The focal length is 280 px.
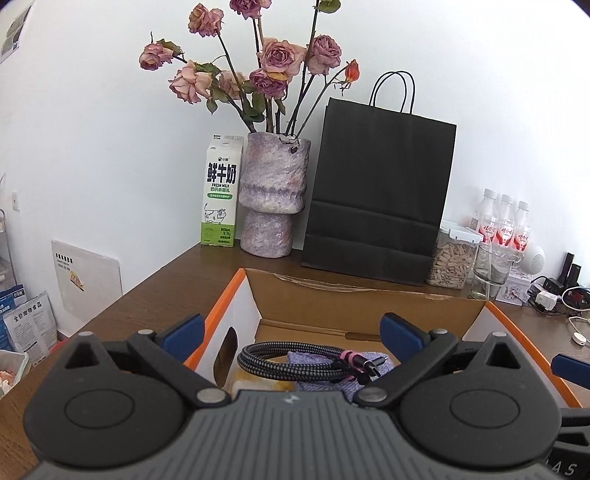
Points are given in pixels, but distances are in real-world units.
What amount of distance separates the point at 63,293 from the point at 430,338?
1299mm

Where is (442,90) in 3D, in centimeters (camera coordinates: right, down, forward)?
(34.7, -36.2, 49.3)

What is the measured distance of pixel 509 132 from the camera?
486 millimetres

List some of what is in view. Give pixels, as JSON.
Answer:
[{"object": "braided cable", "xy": [291, 368]}]

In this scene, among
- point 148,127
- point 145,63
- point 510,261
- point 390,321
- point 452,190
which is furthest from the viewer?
point 148,127

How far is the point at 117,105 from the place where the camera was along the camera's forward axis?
0.611m

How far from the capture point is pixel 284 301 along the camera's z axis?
32.1 centimetres

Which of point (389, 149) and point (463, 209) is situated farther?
point (463, 209)

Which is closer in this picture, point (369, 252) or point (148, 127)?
point (369, 252)

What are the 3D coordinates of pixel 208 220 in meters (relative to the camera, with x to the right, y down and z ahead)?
(-0.177, -0.055, 0.559)

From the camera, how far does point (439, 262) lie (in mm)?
505

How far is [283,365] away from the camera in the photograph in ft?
0.537

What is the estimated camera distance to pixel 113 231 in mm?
728

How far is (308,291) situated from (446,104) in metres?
0.540

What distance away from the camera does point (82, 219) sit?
738 millimetres

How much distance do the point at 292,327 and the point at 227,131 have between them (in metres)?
0.483

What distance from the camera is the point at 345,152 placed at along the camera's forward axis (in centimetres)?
48.0

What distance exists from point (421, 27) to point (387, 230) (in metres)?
0.517
